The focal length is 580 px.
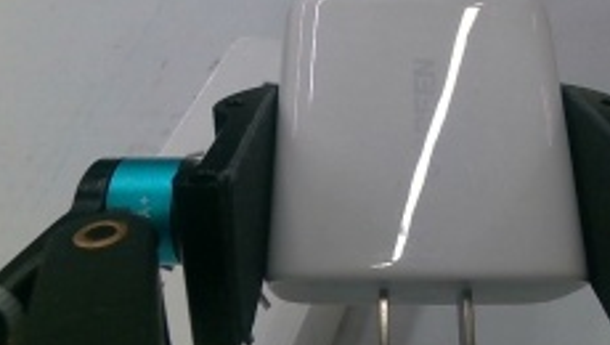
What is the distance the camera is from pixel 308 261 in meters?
0.09

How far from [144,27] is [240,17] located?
2.27 inches

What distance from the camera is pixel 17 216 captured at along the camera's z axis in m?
0.27

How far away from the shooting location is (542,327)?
0.18 m

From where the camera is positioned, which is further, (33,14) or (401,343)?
(33,14)

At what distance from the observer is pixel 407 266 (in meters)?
0.08

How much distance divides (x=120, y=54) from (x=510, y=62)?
27.4 cm

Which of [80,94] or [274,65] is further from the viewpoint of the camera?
[80,94]

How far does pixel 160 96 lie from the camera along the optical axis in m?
0.29

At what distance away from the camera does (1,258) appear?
0.26 metres

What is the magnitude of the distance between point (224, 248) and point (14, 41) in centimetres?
33.1

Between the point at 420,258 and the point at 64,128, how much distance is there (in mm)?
258

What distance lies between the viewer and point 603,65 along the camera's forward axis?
229 millimetres

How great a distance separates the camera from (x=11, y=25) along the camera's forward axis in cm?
36.1

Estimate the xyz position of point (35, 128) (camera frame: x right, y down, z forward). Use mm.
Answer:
(-135, -23, 303)

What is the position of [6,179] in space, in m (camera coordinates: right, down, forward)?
(-0.140, 0.002, 0.288)

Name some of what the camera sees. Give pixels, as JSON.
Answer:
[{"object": "charger", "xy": [420, 152]}]

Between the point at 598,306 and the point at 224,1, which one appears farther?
the point at 224,1
